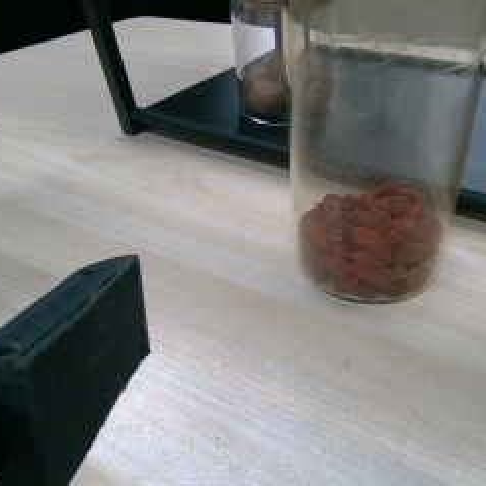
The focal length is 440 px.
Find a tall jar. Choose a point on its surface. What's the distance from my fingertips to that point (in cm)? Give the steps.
Where the fingertips would meet: pixel (336, 268), depth ~ 11.2 cm
Tall jar: pixel (385, 55), depth ~ 12.2 cm
Forward = object depth - fingertip depth = 12.2 - 11.2 = 1.0 cm
Right of the fingertips ~ 1.5 cm
Down from the fingertips ~ -5.9 cm
Distance = sqrt(forward**2 + right**2 + down**2) = sqrt(1.0**2 + 1.5**2 + (-5.9)**2) = 6.2 cm
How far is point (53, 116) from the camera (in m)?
0.34
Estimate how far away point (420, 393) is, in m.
0.14
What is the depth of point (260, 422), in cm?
13.7
